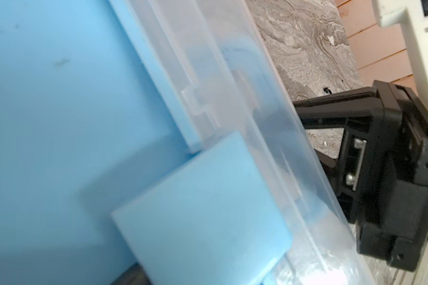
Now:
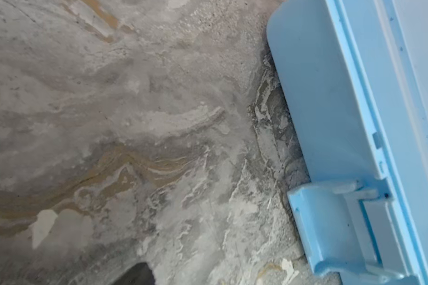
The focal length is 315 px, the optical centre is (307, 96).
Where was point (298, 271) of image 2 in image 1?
hidden
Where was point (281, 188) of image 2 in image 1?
hidden
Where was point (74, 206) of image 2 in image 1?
out of view
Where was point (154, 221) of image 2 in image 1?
out of view
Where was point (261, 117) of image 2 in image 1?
hidden
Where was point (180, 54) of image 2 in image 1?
out of view
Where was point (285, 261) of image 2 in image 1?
hidden
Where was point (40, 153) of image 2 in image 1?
out of view
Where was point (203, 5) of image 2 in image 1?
out of view
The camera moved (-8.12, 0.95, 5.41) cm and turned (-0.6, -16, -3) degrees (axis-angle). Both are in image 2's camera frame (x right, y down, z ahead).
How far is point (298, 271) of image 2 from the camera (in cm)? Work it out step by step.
In image 1: hidden, so can't triangulate
Estimated depth ~ 18.5 cm
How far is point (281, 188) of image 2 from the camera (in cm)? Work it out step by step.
In image 1: hidden, so can't triangulate
Estimated depth ~ 19.0 cm
